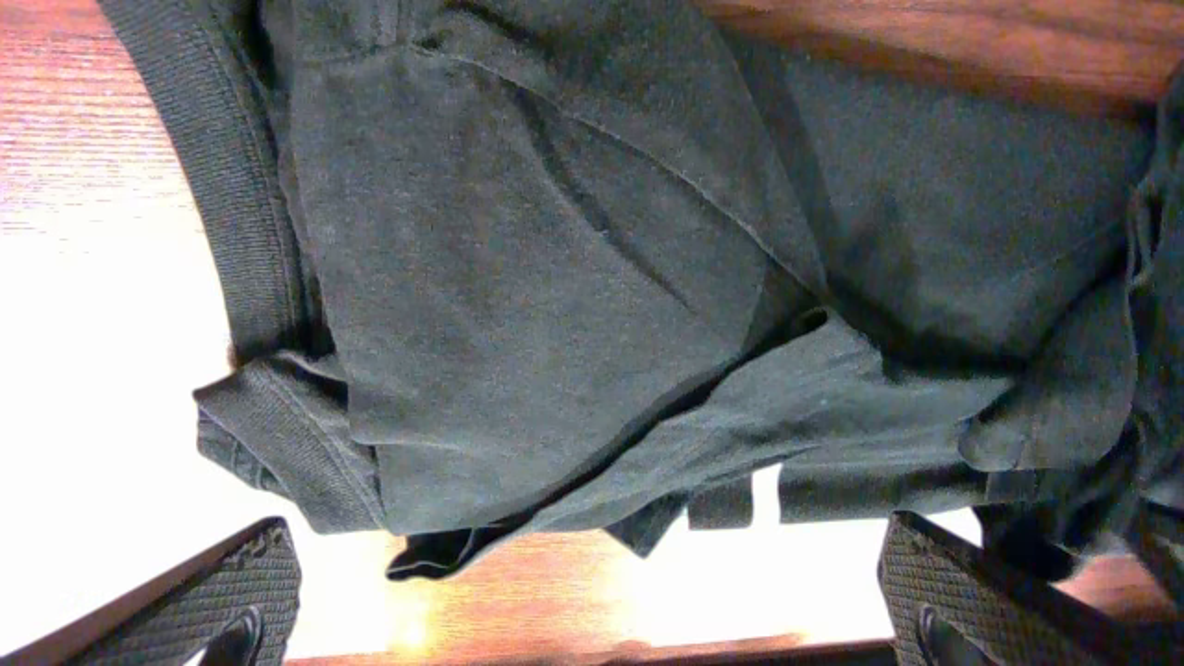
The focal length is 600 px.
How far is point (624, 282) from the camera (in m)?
0.151
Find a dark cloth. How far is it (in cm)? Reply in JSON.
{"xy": [635, 258], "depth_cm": 15.0}
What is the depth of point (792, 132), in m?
0.161
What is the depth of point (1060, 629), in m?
0.060
